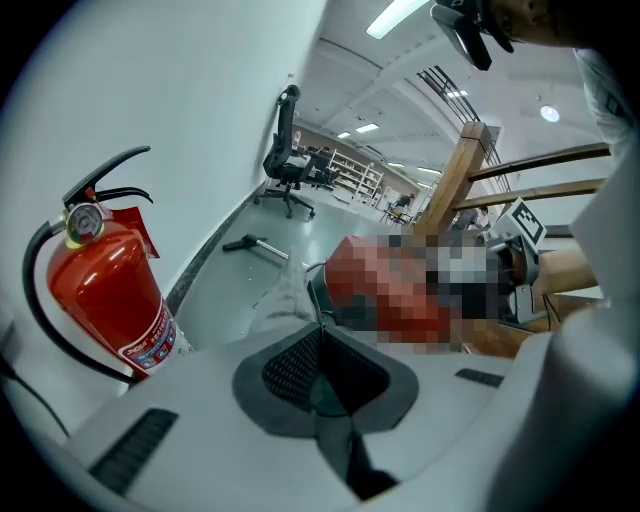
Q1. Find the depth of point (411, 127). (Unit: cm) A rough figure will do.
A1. approximately 278 cm

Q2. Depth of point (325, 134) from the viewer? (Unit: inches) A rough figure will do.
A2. approximately 185 in

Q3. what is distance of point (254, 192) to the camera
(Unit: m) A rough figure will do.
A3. approximately 1.50 m

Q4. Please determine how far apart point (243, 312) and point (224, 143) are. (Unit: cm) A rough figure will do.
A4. approximately 67 cm

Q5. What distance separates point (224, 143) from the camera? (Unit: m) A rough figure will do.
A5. approximately 0.48 m

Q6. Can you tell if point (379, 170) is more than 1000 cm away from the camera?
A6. no

